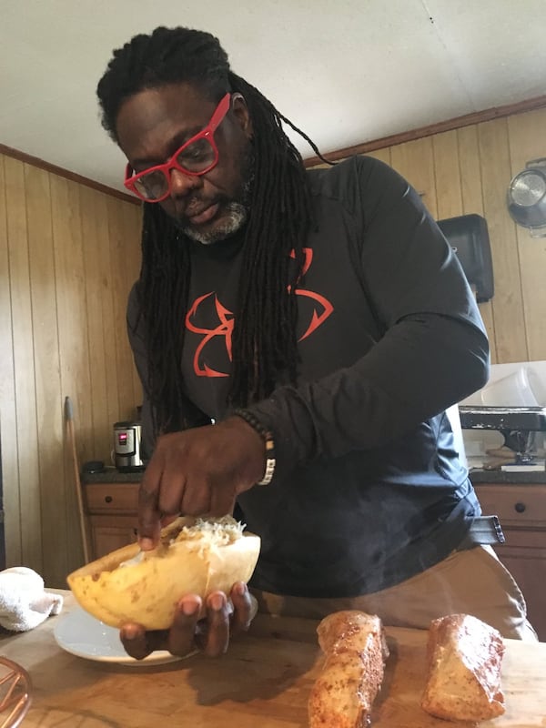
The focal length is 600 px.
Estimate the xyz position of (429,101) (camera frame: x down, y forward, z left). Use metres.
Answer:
(-1.02, 2.34, -0.61)

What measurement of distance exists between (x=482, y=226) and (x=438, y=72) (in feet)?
2.02

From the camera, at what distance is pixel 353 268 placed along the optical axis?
95 centimetres

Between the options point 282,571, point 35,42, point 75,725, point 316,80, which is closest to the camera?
point 75,725

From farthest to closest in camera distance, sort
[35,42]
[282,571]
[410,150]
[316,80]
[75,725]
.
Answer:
1. [410,150]
2. [316,80]
3. [35,42]
4. [282,571]
5. [75,725]

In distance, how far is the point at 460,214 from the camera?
8.36 ft

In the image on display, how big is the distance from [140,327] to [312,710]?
807 millimetres

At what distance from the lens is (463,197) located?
2545mm

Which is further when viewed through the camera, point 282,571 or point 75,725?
point 282,571

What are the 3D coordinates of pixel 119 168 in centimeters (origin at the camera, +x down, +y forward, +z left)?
(-90, 277, 71)

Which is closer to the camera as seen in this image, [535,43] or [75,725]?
[75,725]

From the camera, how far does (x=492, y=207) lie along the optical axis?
2486 millimetres

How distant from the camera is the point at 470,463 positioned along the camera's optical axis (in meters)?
2.15

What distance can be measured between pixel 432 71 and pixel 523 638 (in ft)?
6.23

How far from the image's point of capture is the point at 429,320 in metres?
0.78

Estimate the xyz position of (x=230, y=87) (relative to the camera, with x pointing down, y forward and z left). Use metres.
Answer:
(-0.50, 1.09, 0.08)

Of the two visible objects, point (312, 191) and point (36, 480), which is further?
point (36, 480)

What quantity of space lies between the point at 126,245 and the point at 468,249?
1.72 m

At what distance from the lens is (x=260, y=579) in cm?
102

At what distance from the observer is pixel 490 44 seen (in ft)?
6.49

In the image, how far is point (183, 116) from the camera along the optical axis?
0.96 metres

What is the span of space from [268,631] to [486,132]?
2.28 m

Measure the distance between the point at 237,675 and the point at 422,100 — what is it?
2.22m
